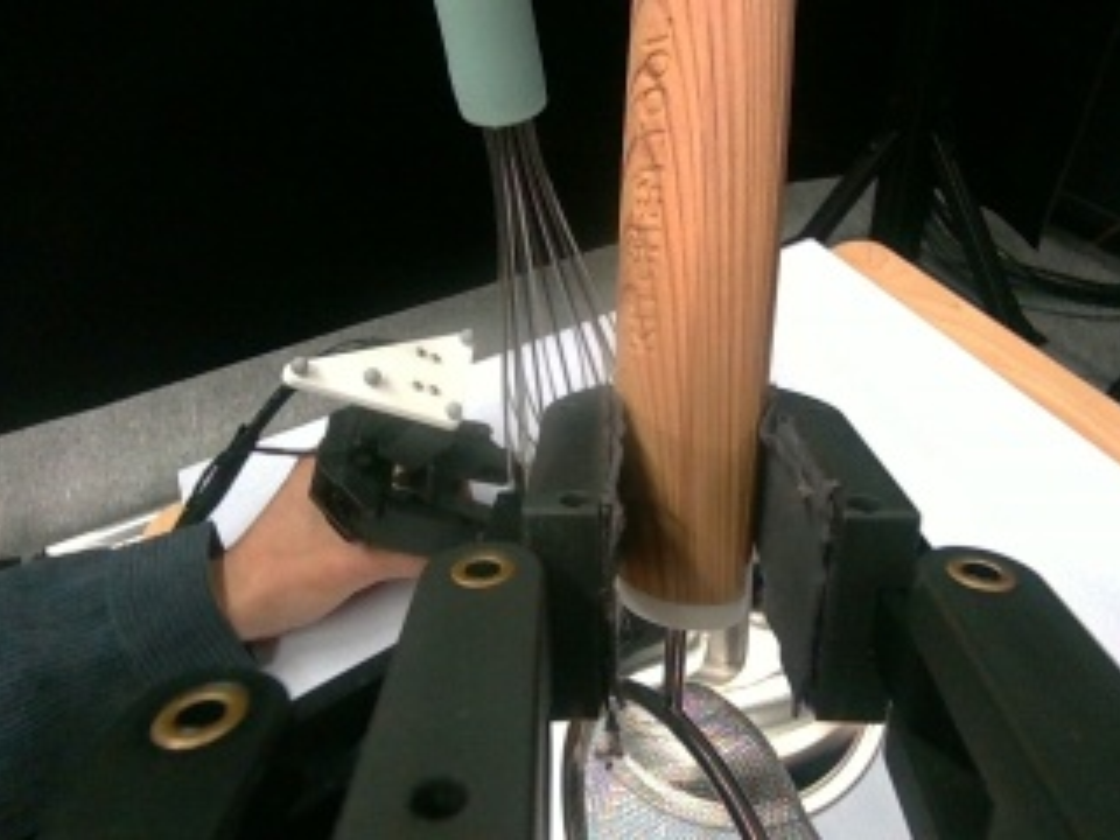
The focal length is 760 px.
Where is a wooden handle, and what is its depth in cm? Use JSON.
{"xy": [712, 43], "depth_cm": 8.6}
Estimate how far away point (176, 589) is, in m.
0.355
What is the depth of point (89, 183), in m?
1.046
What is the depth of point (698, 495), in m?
0.099
